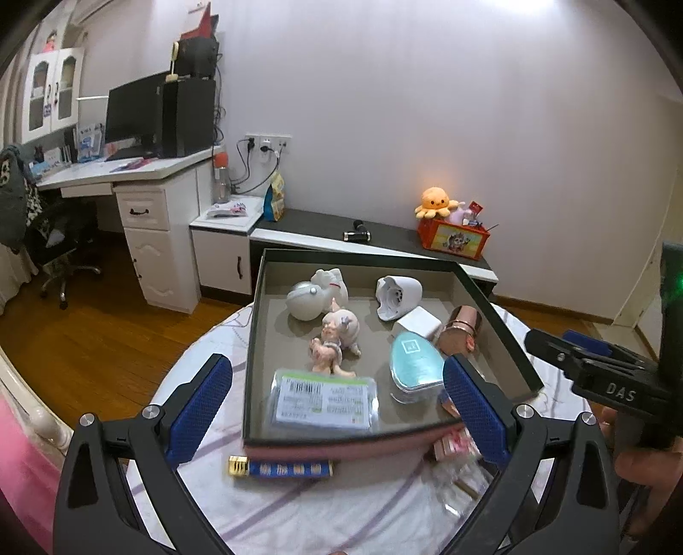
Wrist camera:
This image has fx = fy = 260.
Is it more than 0.54 m from the camera to the shallow dark tray seen at (x=504, y=329)? (Y/N)
N
How far does the shallow dark tray seen at (x=504, y=329) sit from the point at (x=513, y=191)? Answer in m.
1.347
Please report the distance between the lens and the point at (x=310, y=375). Answer in m.
0.208
Tell me the distance from the viewpoint to the point at (x=115, y=256). Answer in m.
1.407
